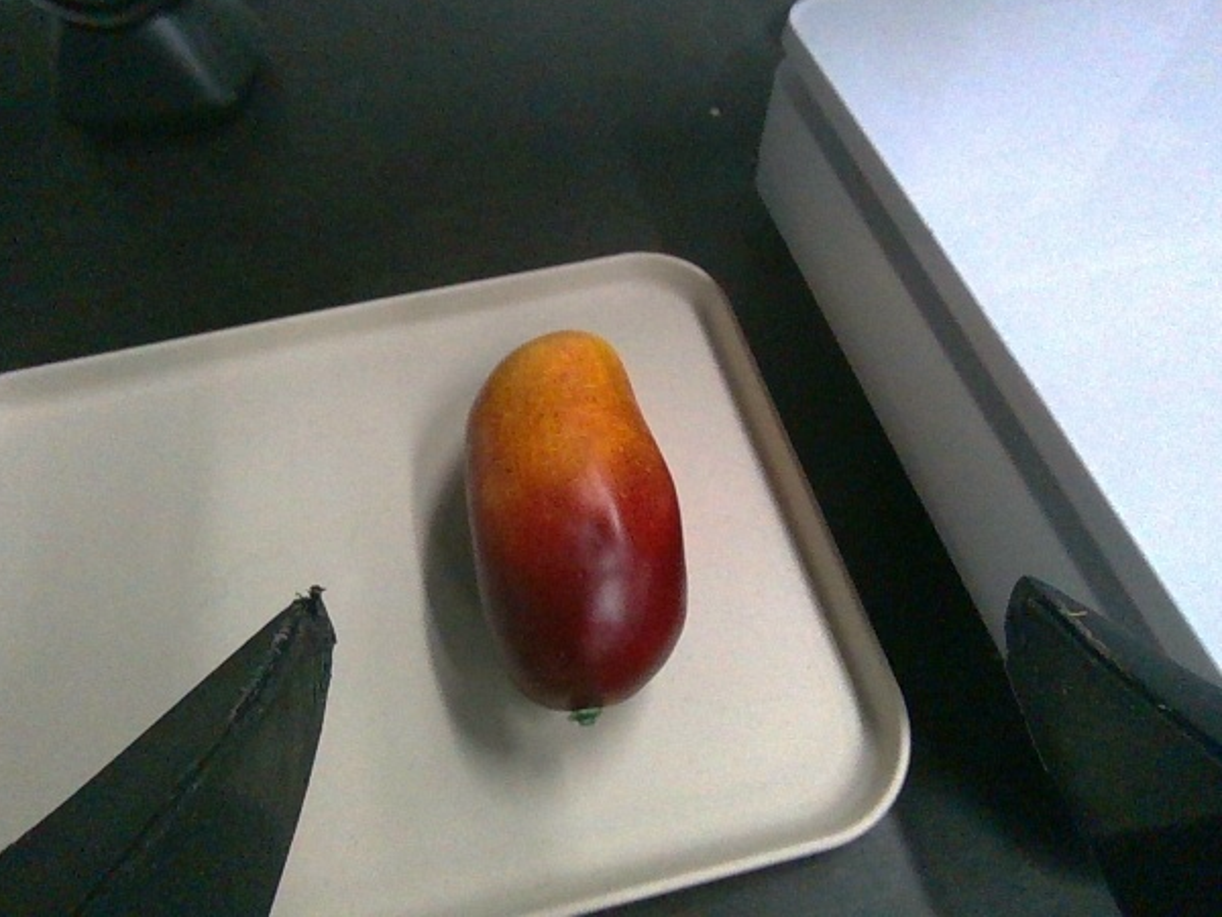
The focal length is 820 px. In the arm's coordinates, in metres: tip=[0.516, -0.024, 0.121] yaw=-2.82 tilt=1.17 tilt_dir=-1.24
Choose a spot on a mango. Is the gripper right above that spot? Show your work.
Mango: pixel (573, 500)
Spot straight below the gripper: (652, 851)
Offset right in the picture ≈ -0.016 m
Offset up in the picture ≈ 0.074 m
Picture right, in the arm's axes = (cos(yaw), sin(yaw)) = (cos(-2.82), sin(-2.82)) = (-0.949, -0.316)
Picture up, in the arm's axes = (-sin(yaw), cos(yaw)) = (0.316, -0.949)
Move = offset right * picture right + offset up * picture up = -0.016 * (-0.949, -0.316) + 0.074 * (0.316, -0.949) = (0.039, -0.065) m
Target = tip + move = (0.516, -0.024) + (0.039, -0.065) = (0.555, -0.089) m
Length of the move = sqrt(0.039^2 + (-0.065)^2) = 0.076 m
Lined up (within 0.02 m)? 0.076 >= 0.02, so no
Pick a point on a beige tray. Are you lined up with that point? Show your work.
Beige tray: pixel (133, 504)
Spot straight below the gripper: (652, 851)
Offset right in the picture ≈ -0.176 m
Offset up in the picture ≈ 0.115 m
Picture right, in the arm's axes = (cos(yaw), sin(yaw)) = (cos(-2.82), sin(-2.82)) = (-0.949, -0.316)
Picture up, in the arm's axes = (-sin(yaw), cos(yaw)) = (0.316, -0.949)
Move = offset right * picture right + offset up * picture up = -0.176 * (-0.949, -0.316) + 0.115 * (0.316, -0.949) = (0.203, -0.054) m
Target = tip + move = (0.516, -0.024) + (0.203, -0.054) = (0.719, -0.078) m
Length of the move = sqrt(0.203^2 + (-0.054)^2) = 0.210 m
Lined up (within 0.02 m)? 0.210 >= 0.02, so no
